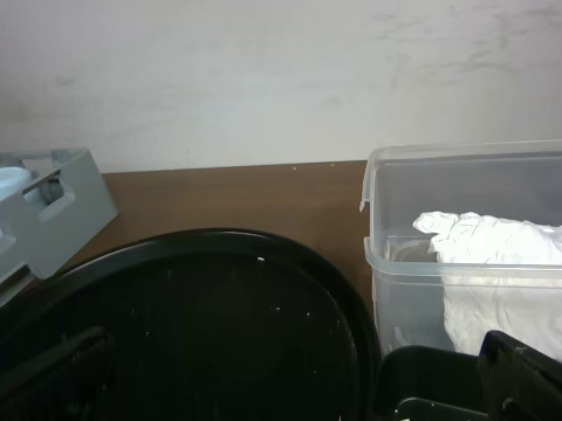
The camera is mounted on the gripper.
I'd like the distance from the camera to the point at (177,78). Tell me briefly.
The camera is 60.9 cm from the point at (177,78).
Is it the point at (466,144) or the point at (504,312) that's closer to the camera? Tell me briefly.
The point at (504,312), it seems.
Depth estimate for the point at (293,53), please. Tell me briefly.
The point at (293,53) sits about 55.6 cm away.
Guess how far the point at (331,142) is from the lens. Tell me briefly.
61.2 cm.
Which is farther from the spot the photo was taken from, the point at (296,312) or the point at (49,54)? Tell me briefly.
The point at (49,54), I'd say.
